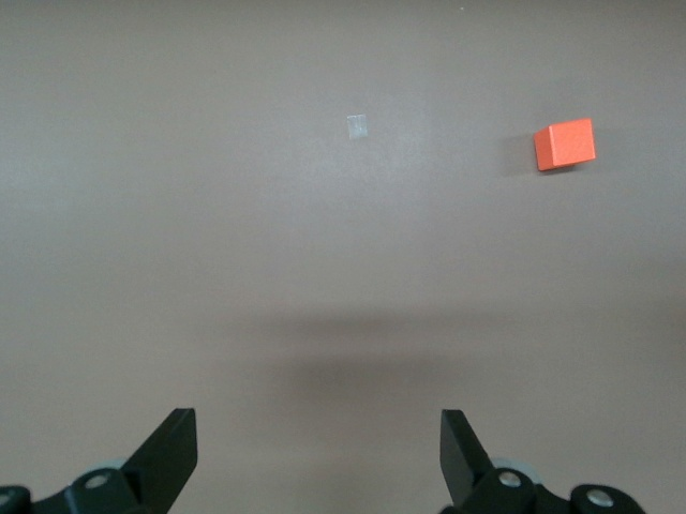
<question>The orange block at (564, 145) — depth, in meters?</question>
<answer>0.491 meters</answer>
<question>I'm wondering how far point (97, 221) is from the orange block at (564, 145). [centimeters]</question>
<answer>62.0 centimeters</answer>
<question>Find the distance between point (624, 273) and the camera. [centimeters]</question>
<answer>54.3 centimeters</answer>
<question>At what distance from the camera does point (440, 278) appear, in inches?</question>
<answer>22.0 inches</answer>
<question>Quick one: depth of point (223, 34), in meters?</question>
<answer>0.543 meters</answer>
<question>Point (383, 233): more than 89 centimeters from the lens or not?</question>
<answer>no</answer>
